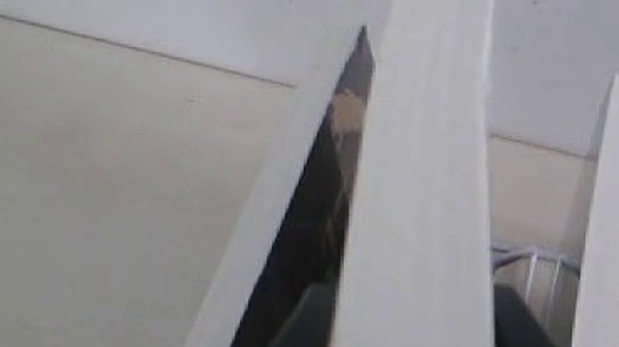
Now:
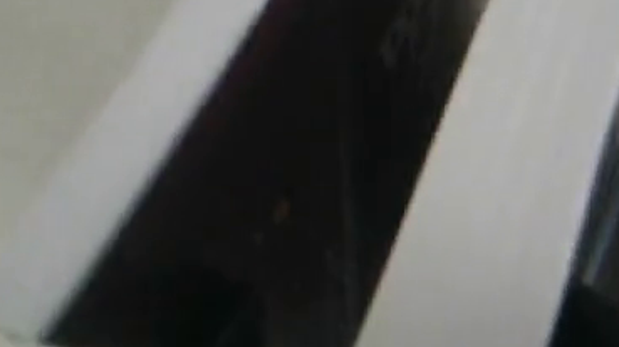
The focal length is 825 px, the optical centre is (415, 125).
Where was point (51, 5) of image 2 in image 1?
[24, 305]
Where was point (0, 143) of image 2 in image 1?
out of view
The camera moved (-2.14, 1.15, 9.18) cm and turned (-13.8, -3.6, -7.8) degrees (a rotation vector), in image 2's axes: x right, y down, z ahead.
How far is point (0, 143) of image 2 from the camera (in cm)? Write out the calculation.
In image 1: out of view, so can't triangulate
Estimated depth: about 32.8 cm
